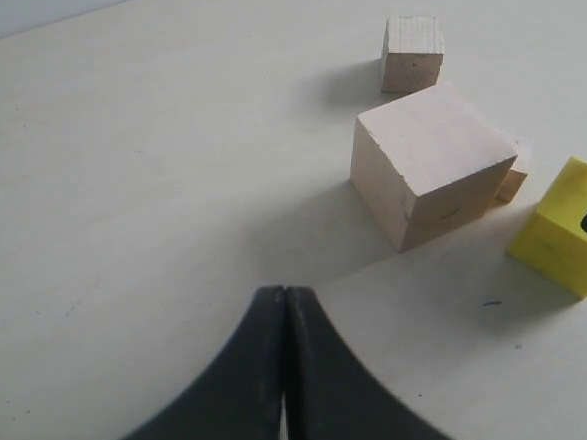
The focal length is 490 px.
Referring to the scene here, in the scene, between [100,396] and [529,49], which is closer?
[100,396]

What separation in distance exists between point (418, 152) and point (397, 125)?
27 mm

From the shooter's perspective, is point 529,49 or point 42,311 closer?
point 42,311

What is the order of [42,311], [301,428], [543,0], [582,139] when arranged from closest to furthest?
[301,428]
[42,311]
[582,139]
[543,0]

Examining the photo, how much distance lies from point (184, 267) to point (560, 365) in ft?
0.889

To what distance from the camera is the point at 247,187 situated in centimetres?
42.0

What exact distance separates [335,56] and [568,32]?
0.240 meters

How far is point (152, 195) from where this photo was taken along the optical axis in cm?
41.8

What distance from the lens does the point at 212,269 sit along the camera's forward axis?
15.00 inches

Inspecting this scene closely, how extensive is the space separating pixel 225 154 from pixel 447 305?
0.735 ft

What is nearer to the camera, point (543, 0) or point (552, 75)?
point (552, 75)

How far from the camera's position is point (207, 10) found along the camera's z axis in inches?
21.57

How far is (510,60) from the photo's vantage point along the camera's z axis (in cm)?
48.9

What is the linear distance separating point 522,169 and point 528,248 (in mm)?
60

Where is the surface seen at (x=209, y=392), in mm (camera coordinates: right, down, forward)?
(-12, 25, 74)

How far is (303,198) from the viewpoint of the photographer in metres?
0.413

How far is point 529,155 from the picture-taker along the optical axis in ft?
1.265

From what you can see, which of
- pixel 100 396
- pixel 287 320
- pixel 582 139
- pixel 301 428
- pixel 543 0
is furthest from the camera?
pixel 543 0

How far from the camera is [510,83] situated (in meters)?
0.473

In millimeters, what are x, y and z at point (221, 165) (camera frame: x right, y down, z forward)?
(-64, -48, 433)

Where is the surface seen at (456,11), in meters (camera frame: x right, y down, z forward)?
(0.177, -0.227, 0.532)

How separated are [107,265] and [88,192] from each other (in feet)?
0.251

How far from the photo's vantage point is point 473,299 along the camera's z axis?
363 mm
